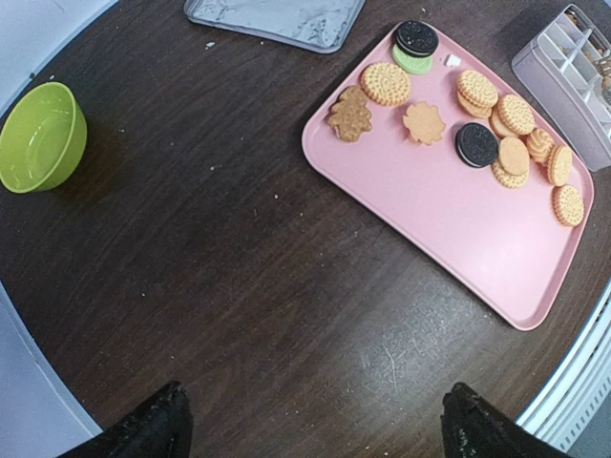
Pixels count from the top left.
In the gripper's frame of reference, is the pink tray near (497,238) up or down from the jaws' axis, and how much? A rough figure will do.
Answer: 3 centimetres down.
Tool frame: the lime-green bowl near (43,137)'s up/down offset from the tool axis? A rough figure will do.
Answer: 8 centimetres up.
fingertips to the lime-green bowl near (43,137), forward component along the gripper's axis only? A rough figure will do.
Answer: About 21 centimetres.
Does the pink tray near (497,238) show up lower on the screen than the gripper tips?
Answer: No.
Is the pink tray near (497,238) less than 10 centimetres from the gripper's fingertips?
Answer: No.
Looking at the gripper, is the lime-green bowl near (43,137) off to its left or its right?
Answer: Left.
